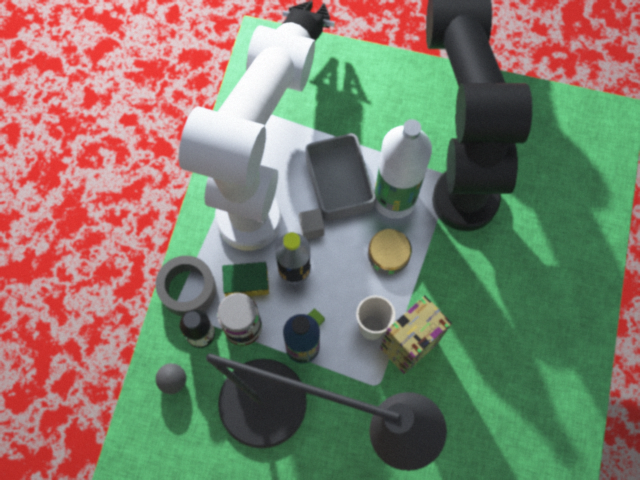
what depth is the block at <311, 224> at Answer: 1.55m
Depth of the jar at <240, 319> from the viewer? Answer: 1.40m
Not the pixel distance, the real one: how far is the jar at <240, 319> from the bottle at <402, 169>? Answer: 0.39m
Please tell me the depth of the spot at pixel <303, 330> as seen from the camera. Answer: 1.33m
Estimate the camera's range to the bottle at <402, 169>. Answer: 1.38m
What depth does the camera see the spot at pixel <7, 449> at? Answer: 2.22m
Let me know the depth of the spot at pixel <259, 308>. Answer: 1.53m
